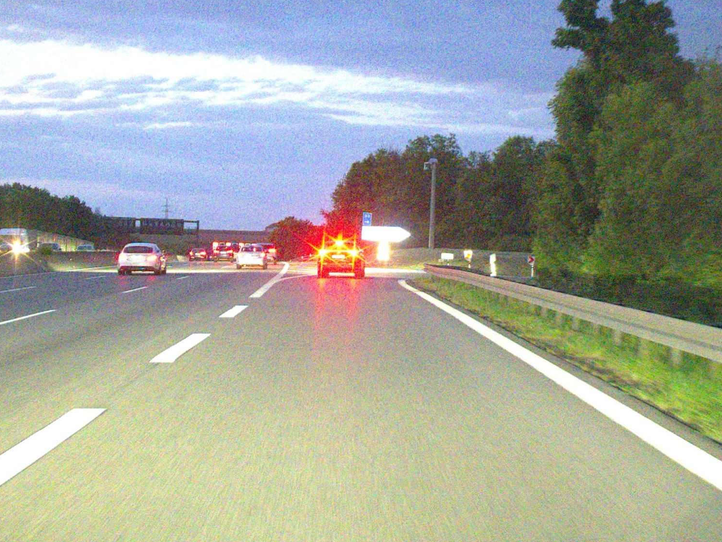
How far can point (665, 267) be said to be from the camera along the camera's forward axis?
117 ft

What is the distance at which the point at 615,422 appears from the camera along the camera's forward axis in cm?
1367

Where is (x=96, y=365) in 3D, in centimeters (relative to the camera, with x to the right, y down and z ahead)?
(-314, 112, 1970)

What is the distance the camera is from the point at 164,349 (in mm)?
22706

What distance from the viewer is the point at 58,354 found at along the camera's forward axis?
849 inches

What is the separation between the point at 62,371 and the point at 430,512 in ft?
34.2

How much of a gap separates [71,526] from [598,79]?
36514mm

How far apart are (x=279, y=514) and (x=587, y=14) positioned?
3591 cm

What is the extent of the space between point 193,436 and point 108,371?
21.0 ft

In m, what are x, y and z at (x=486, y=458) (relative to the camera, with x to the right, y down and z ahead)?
(0.87, 1.28, 11.44)

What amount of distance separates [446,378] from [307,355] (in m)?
3.92

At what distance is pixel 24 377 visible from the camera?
17834mm

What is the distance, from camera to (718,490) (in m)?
9.90

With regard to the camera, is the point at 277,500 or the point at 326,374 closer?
the point at 277,500

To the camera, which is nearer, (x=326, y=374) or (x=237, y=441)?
(x=237, y=441)

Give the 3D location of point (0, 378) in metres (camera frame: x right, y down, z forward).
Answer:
(-3.88, 1.14, 17.81)

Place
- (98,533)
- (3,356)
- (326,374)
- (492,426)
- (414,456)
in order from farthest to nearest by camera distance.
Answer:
(3,356) → (326,374) → (492,426) → (414,456) → (98,533)

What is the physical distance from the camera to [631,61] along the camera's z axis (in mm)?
41332

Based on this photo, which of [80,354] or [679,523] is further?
[80,354]

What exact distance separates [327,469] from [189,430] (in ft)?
7.88

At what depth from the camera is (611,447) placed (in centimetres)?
1202

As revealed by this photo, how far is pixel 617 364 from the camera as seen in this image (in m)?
20.6

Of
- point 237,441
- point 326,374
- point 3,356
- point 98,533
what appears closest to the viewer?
point 98,533
